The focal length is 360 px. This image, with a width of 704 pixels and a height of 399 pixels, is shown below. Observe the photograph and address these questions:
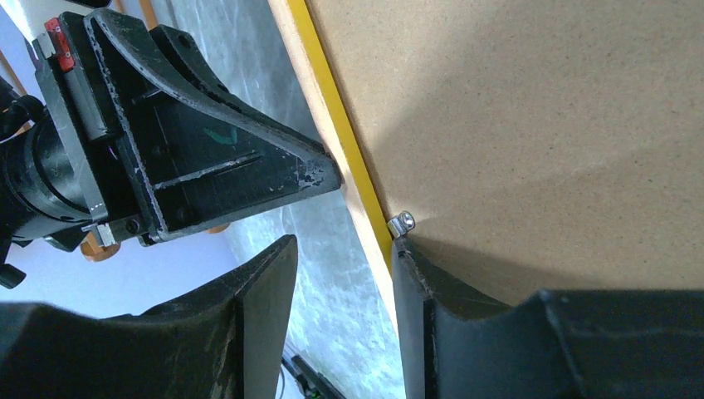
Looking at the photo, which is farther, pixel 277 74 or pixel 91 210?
pixel 277 74

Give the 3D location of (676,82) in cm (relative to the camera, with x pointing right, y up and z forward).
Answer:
(5.8, 2.1, 6.5)

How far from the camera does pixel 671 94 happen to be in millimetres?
67

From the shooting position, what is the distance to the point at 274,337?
0.107m

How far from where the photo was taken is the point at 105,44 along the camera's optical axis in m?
0.152

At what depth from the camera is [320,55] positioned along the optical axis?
0.146 m

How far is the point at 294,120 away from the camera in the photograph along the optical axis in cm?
21.5

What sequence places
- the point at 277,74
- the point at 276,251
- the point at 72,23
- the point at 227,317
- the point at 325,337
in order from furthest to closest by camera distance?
the point at 325,337 → the point at 277,74 → the point at 72,23 → the point at 276,251 → the point at 227,317

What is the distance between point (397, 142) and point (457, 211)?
0.033 m

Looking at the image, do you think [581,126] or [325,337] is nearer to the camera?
[581,126]

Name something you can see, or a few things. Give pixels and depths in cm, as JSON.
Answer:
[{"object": "small metal clip", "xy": [403, 222], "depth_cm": 14.8}]

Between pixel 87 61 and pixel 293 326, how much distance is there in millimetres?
387

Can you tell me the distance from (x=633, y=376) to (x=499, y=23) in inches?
3.25

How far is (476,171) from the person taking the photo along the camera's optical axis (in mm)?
110

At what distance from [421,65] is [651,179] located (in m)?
0.067

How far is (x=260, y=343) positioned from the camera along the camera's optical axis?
0.092 metres

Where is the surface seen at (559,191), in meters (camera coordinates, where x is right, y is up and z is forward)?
(0.051, 0.002, 0.091)

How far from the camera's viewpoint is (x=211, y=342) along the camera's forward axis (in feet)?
0.206
